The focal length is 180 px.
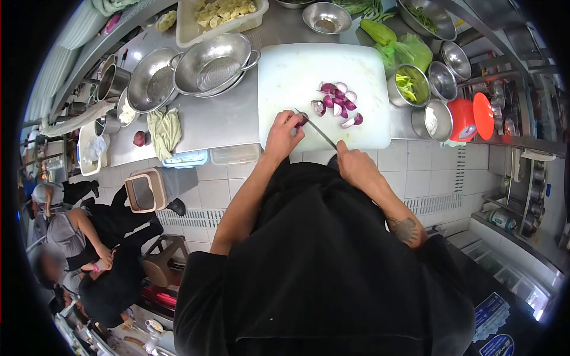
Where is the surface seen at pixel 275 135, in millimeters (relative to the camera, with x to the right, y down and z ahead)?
(-58, -113, 429)

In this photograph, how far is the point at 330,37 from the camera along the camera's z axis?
46.0 centimetres

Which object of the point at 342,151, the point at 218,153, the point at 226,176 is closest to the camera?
the point at 342,151

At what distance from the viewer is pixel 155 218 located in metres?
1.493

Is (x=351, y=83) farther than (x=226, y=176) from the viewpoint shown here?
No

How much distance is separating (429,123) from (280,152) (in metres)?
0.543

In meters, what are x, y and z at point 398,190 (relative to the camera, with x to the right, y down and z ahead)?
(0.849, 0.068, 1.421)

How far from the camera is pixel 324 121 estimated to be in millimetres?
489

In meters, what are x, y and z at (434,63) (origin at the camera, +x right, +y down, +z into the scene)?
(0.463, -0.407, 0.397)

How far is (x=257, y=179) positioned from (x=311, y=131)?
211mm

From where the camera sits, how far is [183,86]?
0.413 metres

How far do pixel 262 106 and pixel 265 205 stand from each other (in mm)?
280

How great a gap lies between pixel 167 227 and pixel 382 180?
200.8 cm

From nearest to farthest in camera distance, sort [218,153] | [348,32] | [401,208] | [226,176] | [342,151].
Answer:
[401,208] → [342,151] → [348,32] → [218,153] → [226,176]

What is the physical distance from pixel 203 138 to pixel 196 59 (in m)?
0.270

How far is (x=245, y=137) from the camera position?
52.9cm

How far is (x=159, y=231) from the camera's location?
1.540m

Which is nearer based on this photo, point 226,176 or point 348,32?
point 348,32

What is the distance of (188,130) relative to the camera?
0.517m

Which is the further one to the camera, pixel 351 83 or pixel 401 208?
pixel 351 83

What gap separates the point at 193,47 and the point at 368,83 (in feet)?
1.810

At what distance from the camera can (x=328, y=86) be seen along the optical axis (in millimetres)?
456

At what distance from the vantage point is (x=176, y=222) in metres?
1.514
